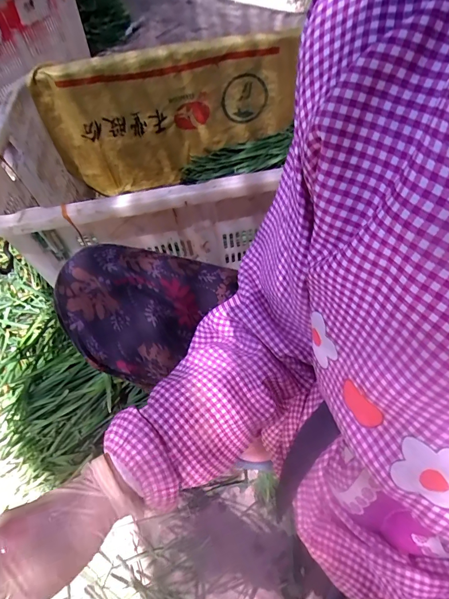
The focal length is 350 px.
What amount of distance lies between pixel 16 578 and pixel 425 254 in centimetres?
29.9

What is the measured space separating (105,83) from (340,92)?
71.8cm

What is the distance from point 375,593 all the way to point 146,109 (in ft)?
2.984

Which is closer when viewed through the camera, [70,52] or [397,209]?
[397,209]

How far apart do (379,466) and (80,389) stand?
467 millimetres

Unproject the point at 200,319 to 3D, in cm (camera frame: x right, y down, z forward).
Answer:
(-2.6, 2.1, 37.4)

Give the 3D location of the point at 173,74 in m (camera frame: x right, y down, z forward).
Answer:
(-0.114, -0.503, 0.784)

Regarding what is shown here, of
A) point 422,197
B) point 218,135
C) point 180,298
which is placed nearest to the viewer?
point 422,197

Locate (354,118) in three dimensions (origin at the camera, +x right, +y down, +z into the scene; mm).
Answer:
(62, -87, 168)

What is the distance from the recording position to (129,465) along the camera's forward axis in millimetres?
270

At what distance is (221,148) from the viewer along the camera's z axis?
3.082ft

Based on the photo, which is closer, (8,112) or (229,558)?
(229,558)

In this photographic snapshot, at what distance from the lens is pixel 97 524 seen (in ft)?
0.814

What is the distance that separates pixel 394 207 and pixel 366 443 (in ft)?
0.495

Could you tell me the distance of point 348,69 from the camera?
0.165m

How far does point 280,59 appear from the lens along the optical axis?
2.658 ft

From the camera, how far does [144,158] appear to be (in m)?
0.898

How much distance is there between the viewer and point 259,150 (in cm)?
88.4

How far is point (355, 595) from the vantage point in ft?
1.062

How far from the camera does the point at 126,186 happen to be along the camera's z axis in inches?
36.42

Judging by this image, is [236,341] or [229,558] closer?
[236,341]

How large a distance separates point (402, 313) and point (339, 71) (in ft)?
0.397

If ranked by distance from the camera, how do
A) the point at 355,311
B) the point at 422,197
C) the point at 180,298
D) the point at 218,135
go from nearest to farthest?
the point at 422,197 → the point at 355,311 → the point at 180,298 → the point at 218,135
